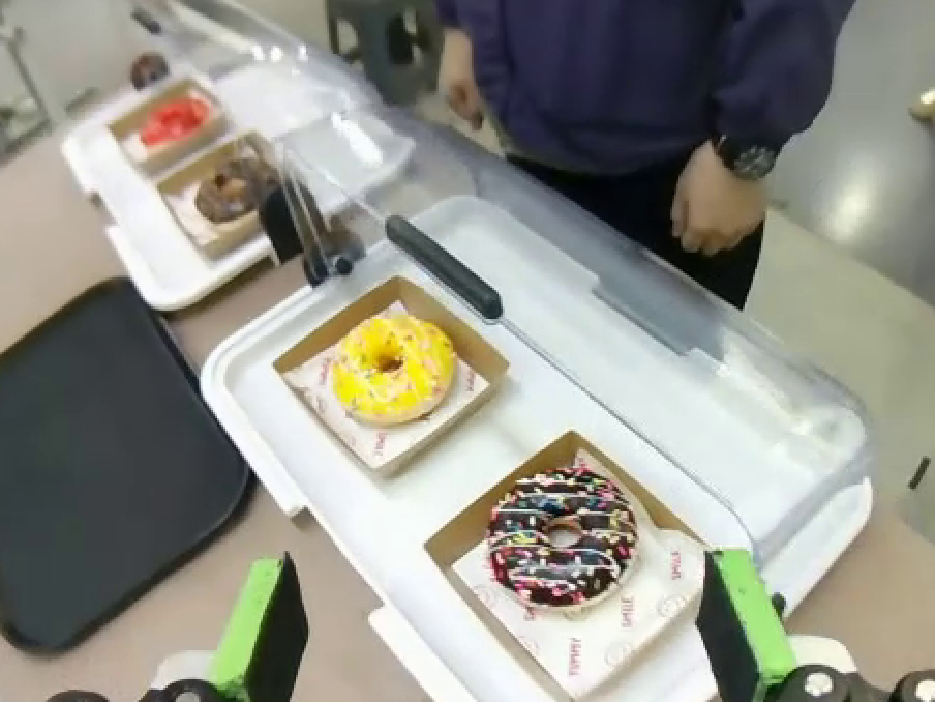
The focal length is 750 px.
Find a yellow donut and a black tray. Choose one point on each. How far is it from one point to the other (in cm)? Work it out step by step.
Yellow donut: pixel (394, 369), depth ≈ 55.5 cm
Black tray: pixel (100, 473), depth ≈ 54.0 cm
Difference in the image plane ≈ 27.3 cm
Depth difference = 55.5 - 54.0 = 1.5 cm
Total distance = √(difference in the image plane² + depth difference²) = √(27.3² + 1.5²) = 27.3 cm
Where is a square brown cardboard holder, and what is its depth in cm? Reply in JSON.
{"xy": [476, 351], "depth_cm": 56.4}
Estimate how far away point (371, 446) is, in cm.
53.5
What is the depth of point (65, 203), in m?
0.785
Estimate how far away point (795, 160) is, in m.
2.105
